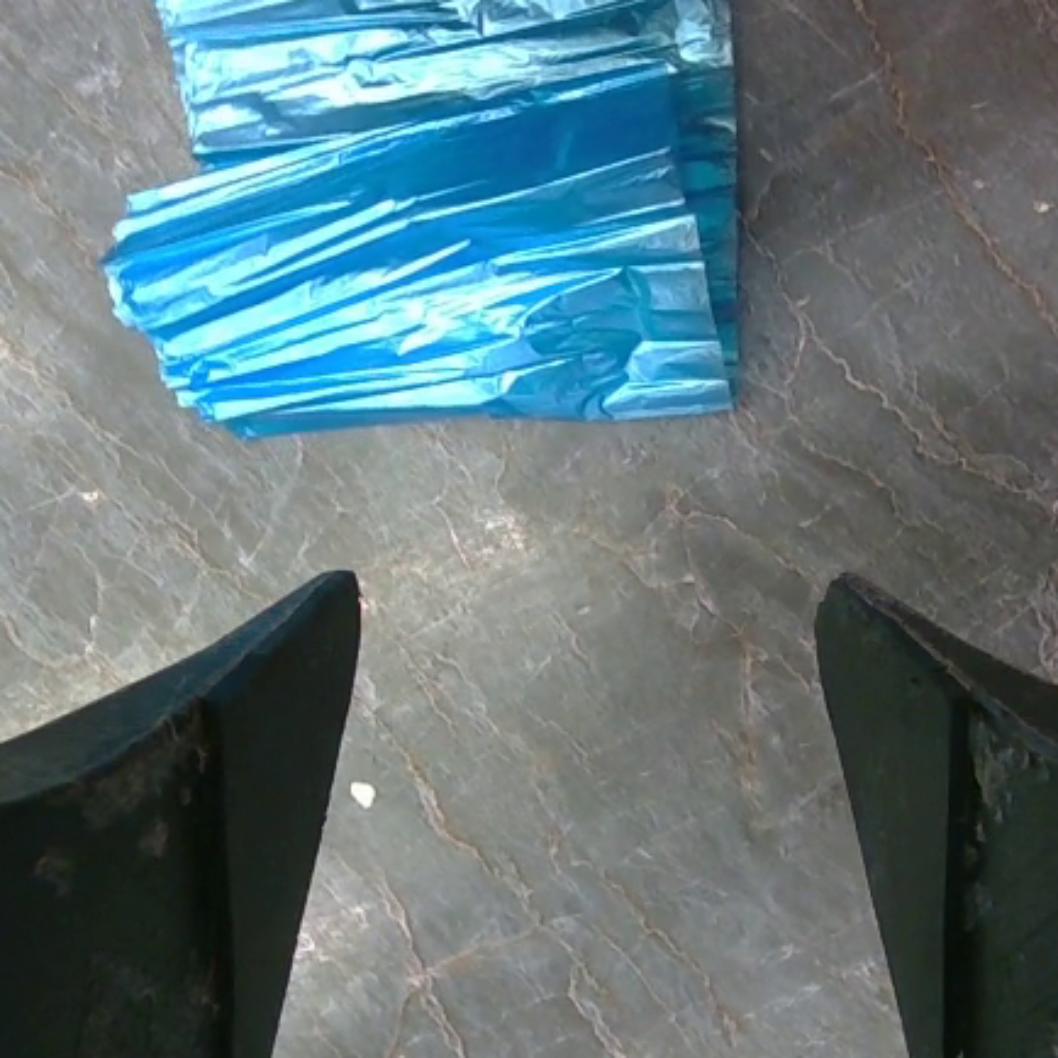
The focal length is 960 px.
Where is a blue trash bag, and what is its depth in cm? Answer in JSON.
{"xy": [491, 259], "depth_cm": 17.7}
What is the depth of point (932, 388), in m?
0.20
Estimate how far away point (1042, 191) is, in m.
0.18
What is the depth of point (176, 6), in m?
0.19
